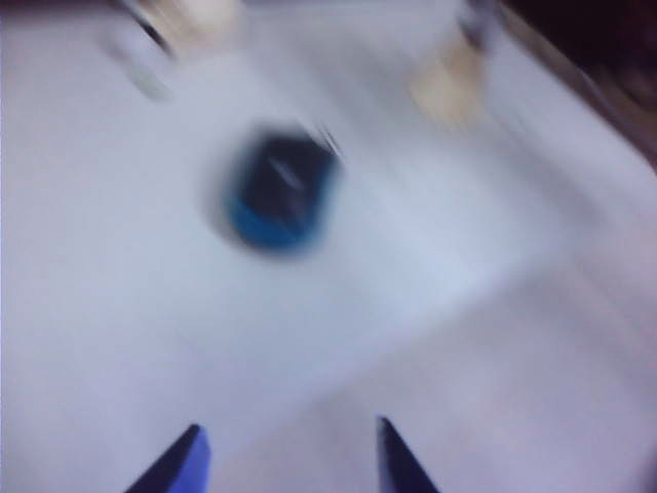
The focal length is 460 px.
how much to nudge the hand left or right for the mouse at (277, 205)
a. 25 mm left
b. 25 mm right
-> a
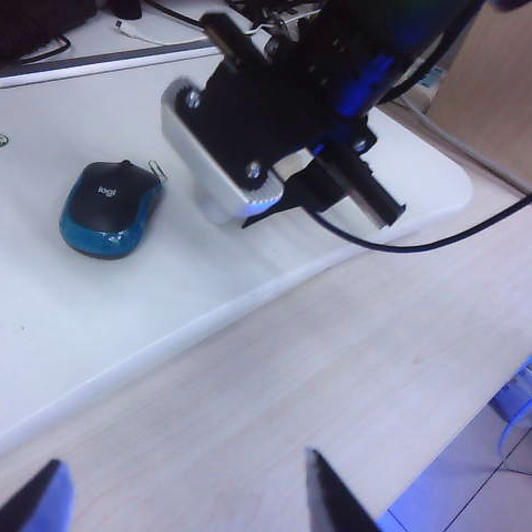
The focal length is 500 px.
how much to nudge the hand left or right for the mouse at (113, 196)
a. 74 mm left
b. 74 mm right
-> a
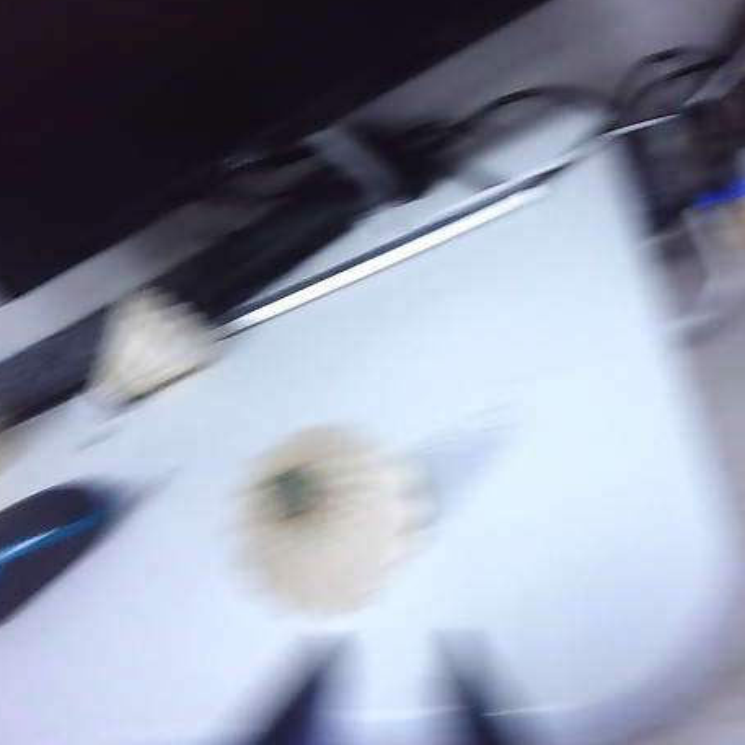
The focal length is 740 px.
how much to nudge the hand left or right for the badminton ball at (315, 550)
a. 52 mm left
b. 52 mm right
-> a
